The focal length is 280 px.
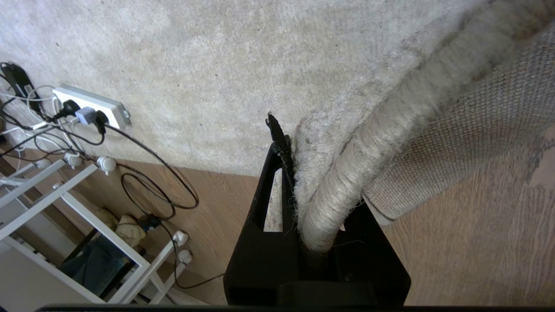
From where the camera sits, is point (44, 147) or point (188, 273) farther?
point (188, 273)

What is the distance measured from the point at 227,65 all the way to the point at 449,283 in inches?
22.31

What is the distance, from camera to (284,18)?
1.125 feet

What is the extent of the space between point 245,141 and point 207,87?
118mm

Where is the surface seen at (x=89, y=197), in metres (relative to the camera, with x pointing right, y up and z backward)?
(-0.873, -0.162, -1.295)

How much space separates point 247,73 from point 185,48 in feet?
0.372

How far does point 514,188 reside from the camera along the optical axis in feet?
1.179

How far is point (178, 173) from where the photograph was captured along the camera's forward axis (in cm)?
73.6

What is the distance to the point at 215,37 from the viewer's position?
406mm

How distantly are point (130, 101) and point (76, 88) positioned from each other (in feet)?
0.626

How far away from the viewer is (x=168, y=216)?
3.200 ft

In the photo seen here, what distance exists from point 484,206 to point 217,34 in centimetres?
45.1

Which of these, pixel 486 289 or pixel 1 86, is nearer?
pixel 486 289

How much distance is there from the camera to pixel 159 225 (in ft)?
3.537

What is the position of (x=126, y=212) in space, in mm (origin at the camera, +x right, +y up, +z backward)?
(-640, -212, -1182)

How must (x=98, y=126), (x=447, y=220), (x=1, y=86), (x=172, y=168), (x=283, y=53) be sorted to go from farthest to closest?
1. (x=1, y=86)
2. (x=172, y=168)
3. (x=98, y=126)
4. (x=447, y=220)
5. (x=283, y=53)

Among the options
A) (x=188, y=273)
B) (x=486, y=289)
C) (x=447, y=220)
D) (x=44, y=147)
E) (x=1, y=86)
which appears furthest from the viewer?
(x=188, y=273)

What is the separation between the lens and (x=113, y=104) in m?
0.630

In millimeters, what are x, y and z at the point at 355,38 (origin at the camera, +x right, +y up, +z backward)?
(88, 142, -321)

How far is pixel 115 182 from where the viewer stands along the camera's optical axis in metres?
1.006

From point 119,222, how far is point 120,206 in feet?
0.280

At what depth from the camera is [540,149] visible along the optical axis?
1.038 ft
